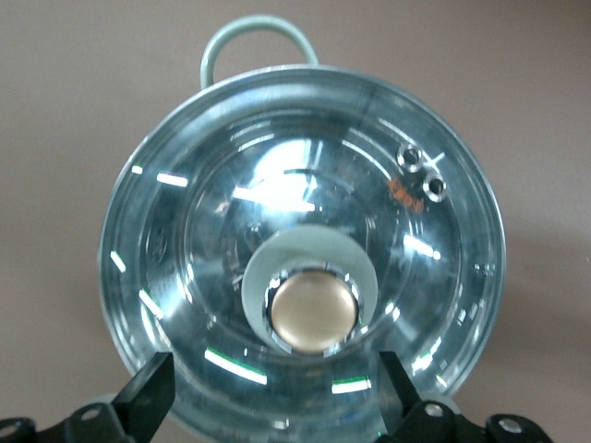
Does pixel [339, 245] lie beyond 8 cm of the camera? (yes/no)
yes

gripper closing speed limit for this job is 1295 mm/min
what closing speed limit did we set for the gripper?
1295 mm/min

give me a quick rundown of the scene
The camera looks down on a round pot with a glass lid, on a plain brownish surface. The lid has a round tan knob in the middle and bright light reflections all over it. Two black gripper fingers reach in from the bottom corners.

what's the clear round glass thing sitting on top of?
It's on top of a pot, with a pale green loop handle sticking out at the far side.

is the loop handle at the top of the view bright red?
No, that loop handle is a pale grey-green.

